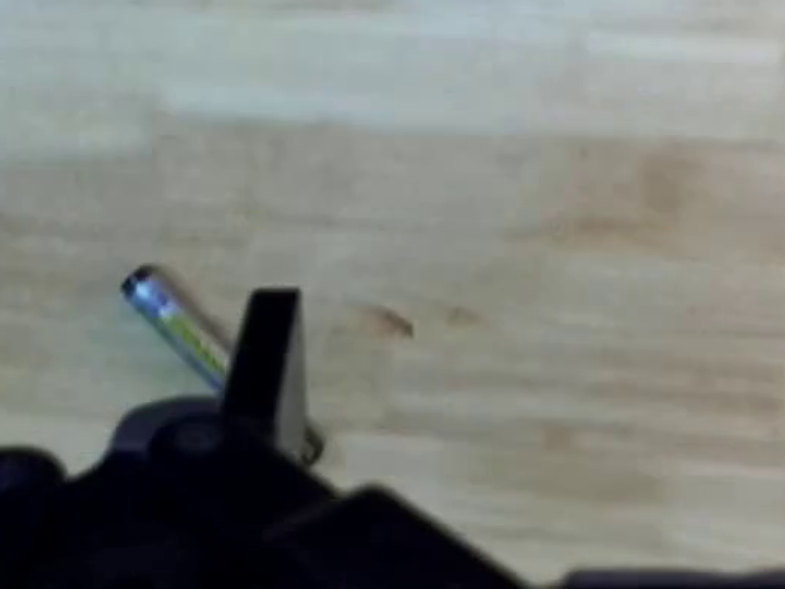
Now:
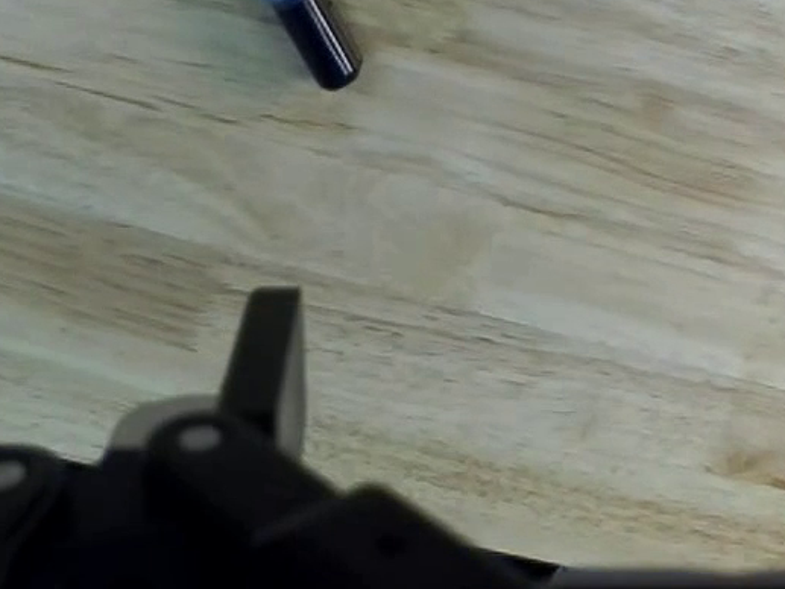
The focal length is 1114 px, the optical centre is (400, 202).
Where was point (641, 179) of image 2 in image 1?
[567, 498]
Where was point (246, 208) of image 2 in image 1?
hidden
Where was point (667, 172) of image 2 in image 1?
[585, 489]
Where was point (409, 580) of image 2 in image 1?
on the gripper
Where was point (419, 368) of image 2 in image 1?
out of view
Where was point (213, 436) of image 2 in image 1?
on the gripper
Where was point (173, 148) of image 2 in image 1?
hidden
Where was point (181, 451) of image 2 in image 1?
on the gripper
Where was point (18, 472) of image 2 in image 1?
on the gripper
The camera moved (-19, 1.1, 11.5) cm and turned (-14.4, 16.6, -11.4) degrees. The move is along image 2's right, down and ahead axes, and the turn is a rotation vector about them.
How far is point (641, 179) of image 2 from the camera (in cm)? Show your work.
Match in image 1: (567, 498)
Lens distortion: small
With the camera's turn undone = (567, 498) rotated by (14.4, -16.6, 11.4) degrees = (210, 206)
Shift in x = 210 - 641 = -431 px
Pixels from centre = 210 - 400 = -190 px
Depth = (focal length * move right - pixels from centre * move ahead) / shift = (1114 * (-19) - (-190) * 11.5) / (-431) = (-21166 - (-2185)) / (-431) = -18981 / (-431) = 44.0 cm
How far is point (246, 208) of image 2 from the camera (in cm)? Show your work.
Match in image 1: hidden, so can't triangulate
Depth ≈ 43.8 cm
